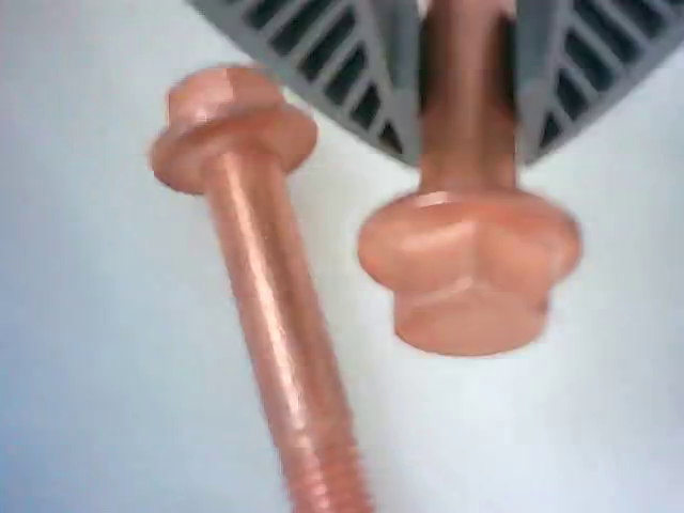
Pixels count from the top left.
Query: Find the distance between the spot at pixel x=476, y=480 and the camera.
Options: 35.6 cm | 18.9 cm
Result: 18.9 cm
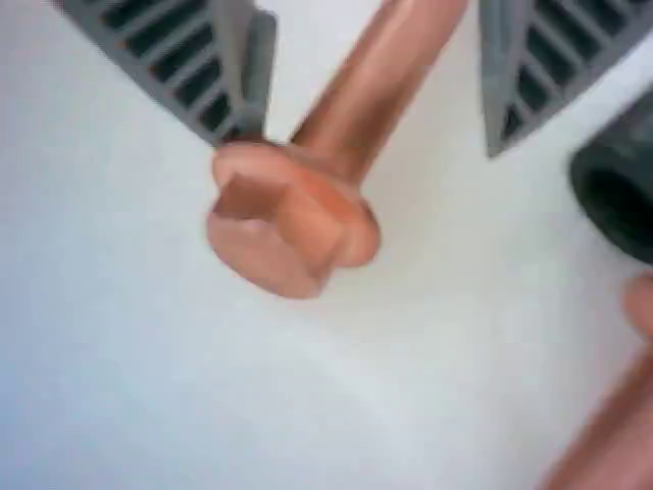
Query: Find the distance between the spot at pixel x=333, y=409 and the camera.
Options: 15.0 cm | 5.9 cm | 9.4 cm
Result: 15.0 cm
